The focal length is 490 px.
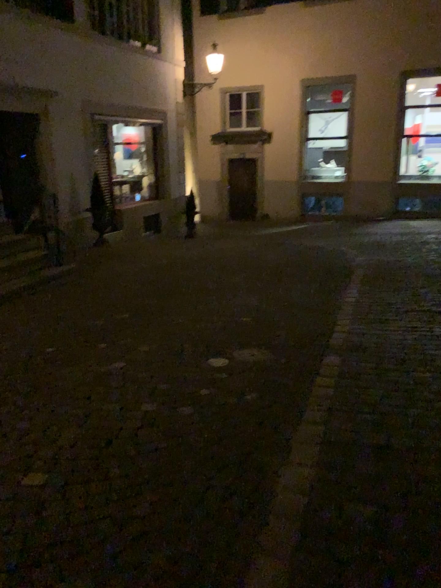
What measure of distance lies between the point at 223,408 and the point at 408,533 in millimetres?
1328

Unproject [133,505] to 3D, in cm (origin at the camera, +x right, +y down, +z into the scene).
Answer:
(-37, 94, 211)

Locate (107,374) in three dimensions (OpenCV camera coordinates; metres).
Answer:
(-0.80, 0.62, 3.51)

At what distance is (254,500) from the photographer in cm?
216

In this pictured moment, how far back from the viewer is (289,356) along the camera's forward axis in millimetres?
3908

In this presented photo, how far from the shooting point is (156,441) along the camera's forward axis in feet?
8.61

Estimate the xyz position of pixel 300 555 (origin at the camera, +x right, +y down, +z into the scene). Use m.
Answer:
(0.31, 1.02, 1.86)

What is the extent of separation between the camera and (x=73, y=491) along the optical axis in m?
2.19

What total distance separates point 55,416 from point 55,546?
43.1 inches

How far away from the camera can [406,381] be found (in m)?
3.34

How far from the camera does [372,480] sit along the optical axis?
2.27m

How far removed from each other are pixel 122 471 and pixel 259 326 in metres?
2.48

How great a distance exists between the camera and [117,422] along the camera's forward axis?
9.22 ft

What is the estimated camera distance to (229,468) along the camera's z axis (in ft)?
7.84

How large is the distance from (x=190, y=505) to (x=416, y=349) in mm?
2549

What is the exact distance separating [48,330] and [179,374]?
1570 millimetres

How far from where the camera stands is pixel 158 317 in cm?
485

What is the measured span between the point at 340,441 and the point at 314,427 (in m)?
0.19
